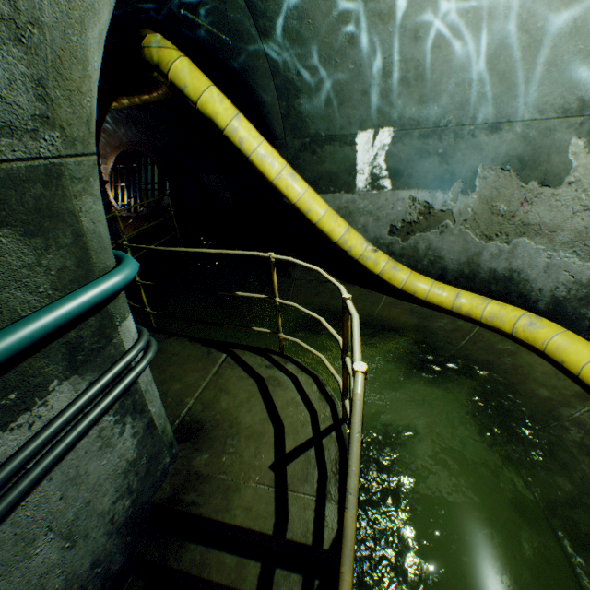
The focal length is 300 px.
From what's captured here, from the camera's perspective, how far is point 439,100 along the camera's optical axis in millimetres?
4078

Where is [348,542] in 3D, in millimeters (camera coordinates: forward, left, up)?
(1059, -190, -888)

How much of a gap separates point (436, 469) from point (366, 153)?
4.68 m

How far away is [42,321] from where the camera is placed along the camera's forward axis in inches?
47.6

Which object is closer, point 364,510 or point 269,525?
point 269,525

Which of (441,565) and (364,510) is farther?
(364,510)

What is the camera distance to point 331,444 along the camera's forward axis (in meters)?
2.43

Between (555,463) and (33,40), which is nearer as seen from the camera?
(33,40)

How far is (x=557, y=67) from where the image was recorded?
3096 mm

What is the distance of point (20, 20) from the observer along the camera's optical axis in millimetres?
974

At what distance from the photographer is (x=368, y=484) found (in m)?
3.08

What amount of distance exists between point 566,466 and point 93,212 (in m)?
4.54

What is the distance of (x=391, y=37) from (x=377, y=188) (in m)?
2.07

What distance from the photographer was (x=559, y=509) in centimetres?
265

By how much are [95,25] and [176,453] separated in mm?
2688

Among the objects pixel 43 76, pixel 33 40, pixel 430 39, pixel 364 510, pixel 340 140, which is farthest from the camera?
pixel 340 140

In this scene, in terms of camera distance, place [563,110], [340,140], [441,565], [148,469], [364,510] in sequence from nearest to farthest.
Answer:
1. [148,469]
2. [441,565]
3. [364,510]
4. [563,110]
5. [340,140]

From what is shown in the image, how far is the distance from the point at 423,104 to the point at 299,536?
518 centimetres

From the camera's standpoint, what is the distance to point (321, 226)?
4977 mm

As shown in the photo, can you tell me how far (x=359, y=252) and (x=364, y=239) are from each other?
0.92 feet

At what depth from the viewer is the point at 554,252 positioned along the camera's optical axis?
3.81 m

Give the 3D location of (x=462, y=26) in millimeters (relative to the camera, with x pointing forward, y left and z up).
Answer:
(3295, -1869, 3001)

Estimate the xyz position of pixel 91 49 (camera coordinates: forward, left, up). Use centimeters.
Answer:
(126, 87, 105)
